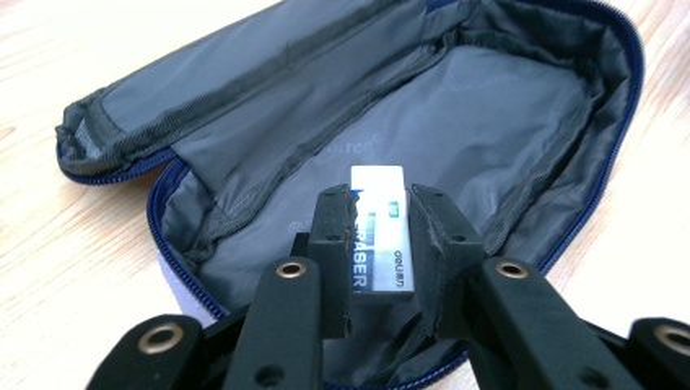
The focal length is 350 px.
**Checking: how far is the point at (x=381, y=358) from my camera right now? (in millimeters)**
From the lens, the point at (x=381, y=358) is about 124 millimetres away.

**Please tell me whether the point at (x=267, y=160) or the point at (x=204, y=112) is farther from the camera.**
Between the point at (x=204, y=112) and the point at (x=267, y=160), the one that lies farther from the camera is the point at (x=267, y=160).

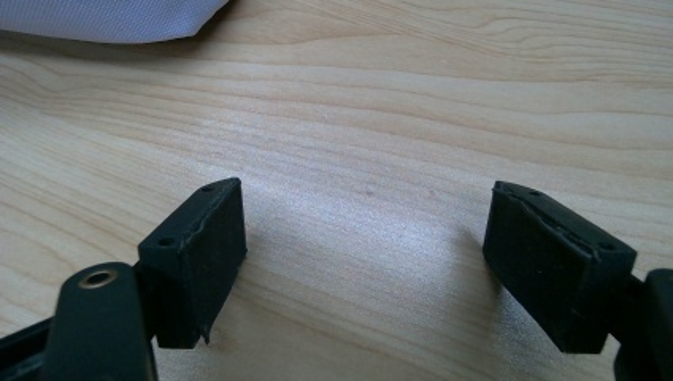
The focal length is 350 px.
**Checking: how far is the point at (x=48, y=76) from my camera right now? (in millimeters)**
From the lens, the point at (x=48, y=76) is about 136 millimetres away.

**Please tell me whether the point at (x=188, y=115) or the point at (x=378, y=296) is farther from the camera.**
Between the point at (x=378, y=296) and the point at (x=188, y=115), the one that lies farther from the camera is the point at (x=188, y=115).

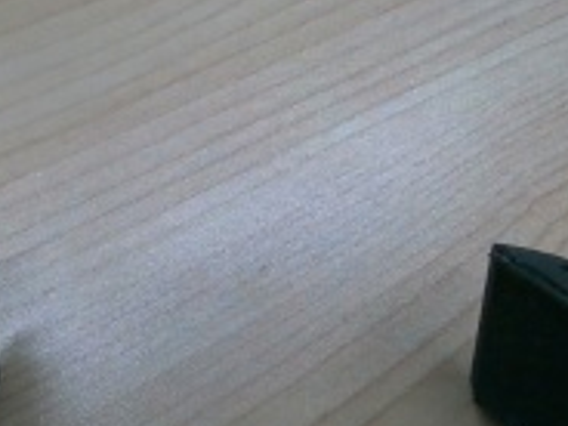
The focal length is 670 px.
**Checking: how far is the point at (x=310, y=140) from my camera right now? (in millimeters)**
From the lens, the point at (x=310, y=140) is about 130 millimetres away.

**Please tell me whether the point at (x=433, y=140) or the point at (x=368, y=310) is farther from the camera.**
Between the point at (x=368, y=310) and the point at (x=433, y=140), the one that lies farther from the camera is the point at (x=433, y=140).

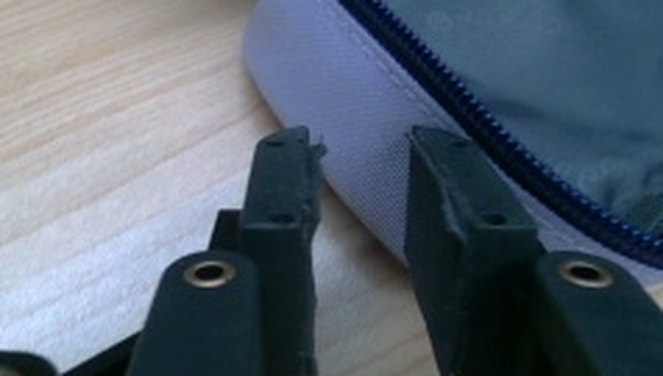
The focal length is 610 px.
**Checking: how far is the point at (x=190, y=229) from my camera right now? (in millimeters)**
From the lens, the point at (x=190, y=229) is about 125 millimetres away.

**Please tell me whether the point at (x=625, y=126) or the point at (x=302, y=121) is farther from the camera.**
Between the point at (x=302, y=121) and the point at (x=625, y=126), the one that lies farther from the camera is the point at (x=625, y=126).

